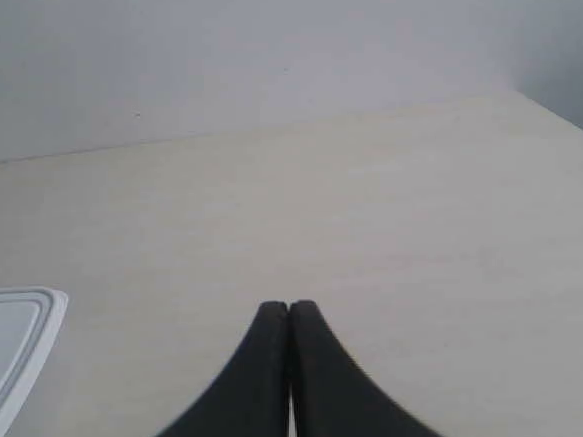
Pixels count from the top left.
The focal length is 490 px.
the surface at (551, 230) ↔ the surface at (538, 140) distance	19.3 cm.
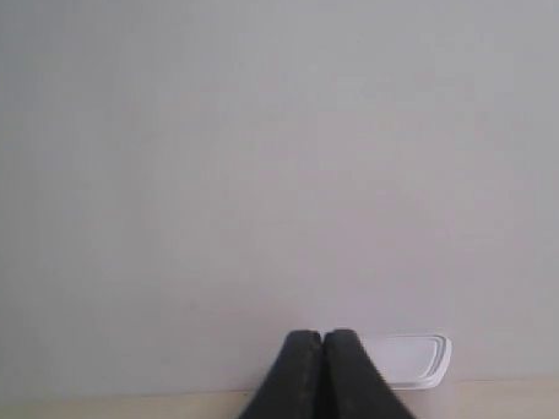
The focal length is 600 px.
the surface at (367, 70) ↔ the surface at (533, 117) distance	18.0 cm.
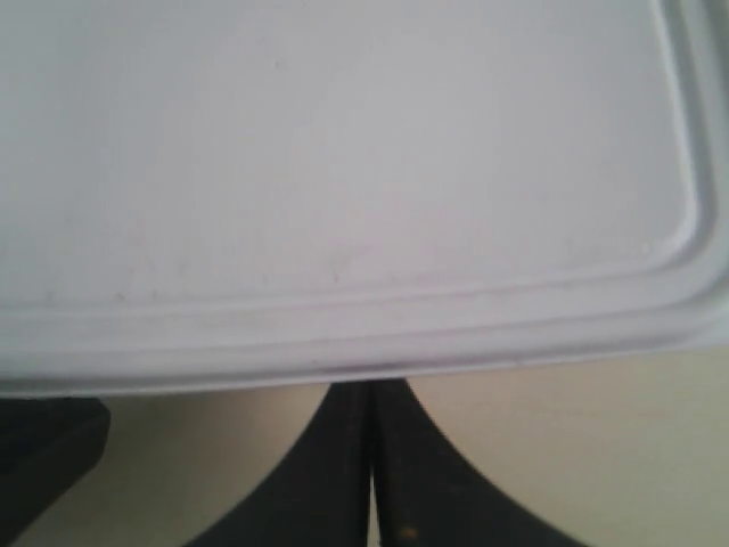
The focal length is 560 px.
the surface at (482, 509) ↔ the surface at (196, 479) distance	12.2 cm.
